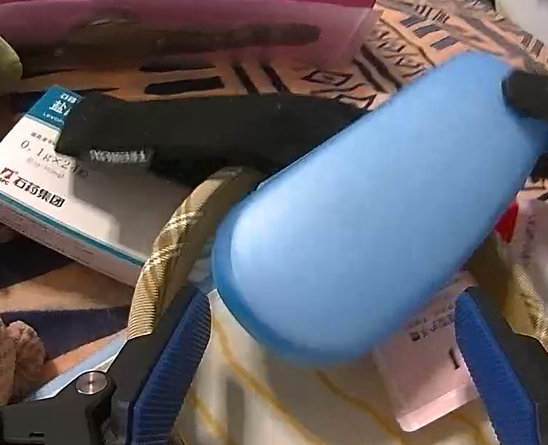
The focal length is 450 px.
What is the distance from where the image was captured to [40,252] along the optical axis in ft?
0.541

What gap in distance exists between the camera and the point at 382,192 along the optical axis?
12.4cm

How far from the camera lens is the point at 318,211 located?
0.394ft

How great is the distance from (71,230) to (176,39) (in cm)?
16.0

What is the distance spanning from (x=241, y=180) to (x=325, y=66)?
0.202 m

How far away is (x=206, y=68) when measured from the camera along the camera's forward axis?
0.948 ft

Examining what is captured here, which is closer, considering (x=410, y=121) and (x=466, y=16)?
(x=410, y=121)

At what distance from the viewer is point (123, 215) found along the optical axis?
0.508 feet

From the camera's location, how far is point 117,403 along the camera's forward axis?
0.251 ft

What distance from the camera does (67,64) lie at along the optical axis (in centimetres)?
24.4

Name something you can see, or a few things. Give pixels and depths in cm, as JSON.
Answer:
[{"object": "bed", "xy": [478, 40], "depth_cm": 48.8}, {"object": "black strap", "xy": [202, 125], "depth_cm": 15.5}, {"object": "blue case", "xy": [368, 213], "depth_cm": 12.1}, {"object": "white medicine box", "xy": [65, 205], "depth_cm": 14.7}, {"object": "plaid headband", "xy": [186, 235], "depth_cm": 13.6}]

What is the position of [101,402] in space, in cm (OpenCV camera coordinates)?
(-3.4, 3.5, 7.6)

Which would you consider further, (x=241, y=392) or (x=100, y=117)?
(x=100, y=117)

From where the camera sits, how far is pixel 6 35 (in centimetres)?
20.8

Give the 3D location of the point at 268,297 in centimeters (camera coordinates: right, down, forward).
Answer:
(-0.1, 1.9, 11.1)

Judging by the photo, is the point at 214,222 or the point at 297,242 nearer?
the point at 297,242

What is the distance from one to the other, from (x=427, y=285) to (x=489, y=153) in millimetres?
53

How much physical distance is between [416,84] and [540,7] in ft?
5.485
